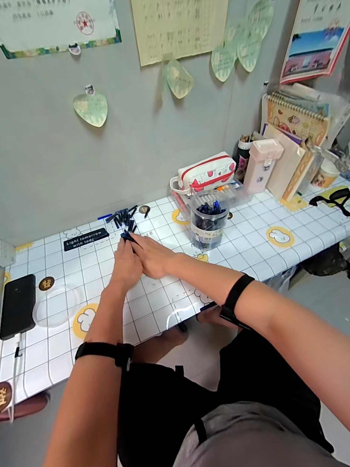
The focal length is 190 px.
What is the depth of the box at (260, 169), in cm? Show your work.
Edge pixels: (274, 139), (248, 191)
Real size ≈ 20.1 cm
Size in the image = √((274 - 248)² + (191 - 139)²) = 58 px
Distance = focal length · real size / size in the image = 190 · 20.1 / 58 = 65.8 cm
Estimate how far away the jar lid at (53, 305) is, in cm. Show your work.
Edge pixels: (33, 309), (77, 309)
Real size ≈ 11.1 cm
Size in the image = 77 - 33 = 44 px
Distance = focal length · real size / size in the image = 190 · 11.1 / 44 = 47.9 cm
